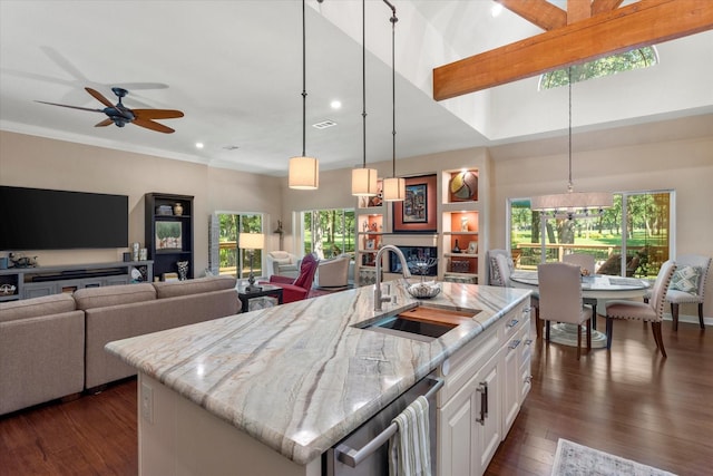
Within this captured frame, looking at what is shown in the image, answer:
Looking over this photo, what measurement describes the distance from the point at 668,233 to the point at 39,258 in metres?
9.68

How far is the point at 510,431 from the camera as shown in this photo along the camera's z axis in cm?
235

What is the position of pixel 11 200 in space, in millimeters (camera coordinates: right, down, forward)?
(-5011, -550, 4973)

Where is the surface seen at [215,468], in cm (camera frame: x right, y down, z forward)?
(-43, 70, 104)

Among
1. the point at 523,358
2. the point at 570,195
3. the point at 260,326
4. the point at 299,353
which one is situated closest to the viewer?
the point at 299,353

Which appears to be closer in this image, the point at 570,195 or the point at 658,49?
the point at 570,195

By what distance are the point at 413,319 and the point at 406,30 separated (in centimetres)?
293

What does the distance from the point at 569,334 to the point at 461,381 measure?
372cm

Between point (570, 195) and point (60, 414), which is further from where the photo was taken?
point (570, 195)

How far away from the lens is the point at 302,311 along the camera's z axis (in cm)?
205

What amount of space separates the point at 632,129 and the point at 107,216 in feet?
27.9

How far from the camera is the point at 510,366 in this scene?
219cm

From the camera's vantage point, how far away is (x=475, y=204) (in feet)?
20.9

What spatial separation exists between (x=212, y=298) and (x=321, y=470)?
9.94 ft

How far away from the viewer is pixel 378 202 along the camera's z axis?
305 inches

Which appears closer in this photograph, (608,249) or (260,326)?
(260,326)

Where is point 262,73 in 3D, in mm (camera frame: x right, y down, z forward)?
(-929, -1627, 3377)

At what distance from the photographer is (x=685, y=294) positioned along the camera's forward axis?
460 centimetres

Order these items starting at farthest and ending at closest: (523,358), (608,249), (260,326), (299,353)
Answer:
(608,249) → (523,358) → (260,326) → (299,353)

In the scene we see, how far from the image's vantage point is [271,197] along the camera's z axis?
9.27m

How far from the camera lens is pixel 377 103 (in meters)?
4.11

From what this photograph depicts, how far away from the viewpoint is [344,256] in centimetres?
771

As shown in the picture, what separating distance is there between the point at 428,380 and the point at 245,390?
0.64 metres
